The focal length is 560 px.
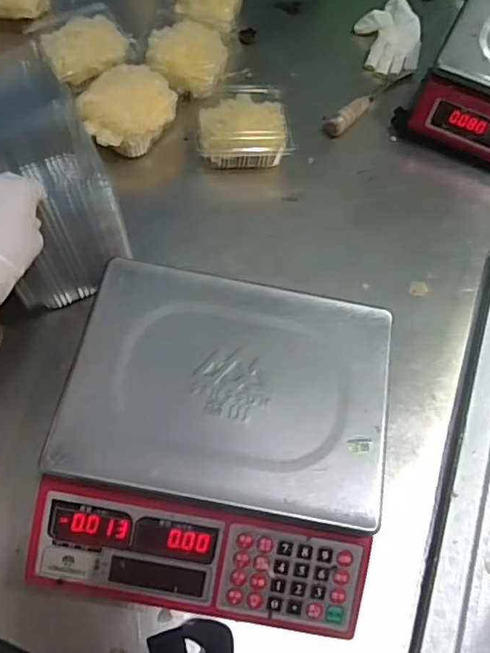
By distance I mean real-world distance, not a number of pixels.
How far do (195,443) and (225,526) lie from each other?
0.259ft

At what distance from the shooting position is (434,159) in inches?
31.45

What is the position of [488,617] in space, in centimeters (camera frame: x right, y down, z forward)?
(22.6, 27.0, 51.4)

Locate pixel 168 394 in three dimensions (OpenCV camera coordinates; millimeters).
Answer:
(-70, 62, 510)

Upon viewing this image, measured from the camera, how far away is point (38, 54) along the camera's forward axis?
0.61 metres

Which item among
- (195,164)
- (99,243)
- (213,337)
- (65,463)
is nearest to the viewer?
(65,463)

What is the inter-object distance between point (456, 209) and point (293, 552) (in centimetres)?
51.8

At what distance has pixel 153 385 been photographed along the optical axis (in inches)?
20.20

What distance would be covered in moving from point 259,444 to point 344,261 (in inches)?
12.27

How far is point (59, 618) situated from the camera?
20.48 inches

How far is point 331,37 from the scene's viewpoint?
0.89 meters

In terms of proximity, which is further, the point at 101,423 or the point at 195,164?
the point at 195,164

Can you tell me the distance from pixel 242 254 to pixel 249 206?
8.0 centimetres

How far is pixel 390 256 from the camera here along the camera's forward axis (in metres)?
0.72

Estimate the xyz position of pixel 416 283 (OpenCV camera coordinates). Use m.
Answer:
(0.215, -0.053, 0.694)

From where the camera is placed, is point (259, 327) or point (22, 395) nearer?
point (259, 327)

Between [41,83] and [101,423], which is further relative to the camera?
[41,83]

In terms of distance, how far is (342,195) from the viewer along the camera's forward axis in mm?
752

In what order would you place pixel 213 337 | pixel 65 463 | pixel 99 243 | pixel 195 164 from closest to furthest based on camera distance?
1. pixel 65 463
2. pixel 213 337
3. pixel 99 243
4. pixel 195 164

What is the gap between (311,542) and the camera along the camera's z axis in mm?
491

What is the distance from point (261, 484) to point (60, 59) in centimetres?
64.6

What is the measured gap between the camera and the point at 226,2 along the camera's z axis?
2.730 feet

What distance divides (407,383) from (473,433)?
3.64 inches
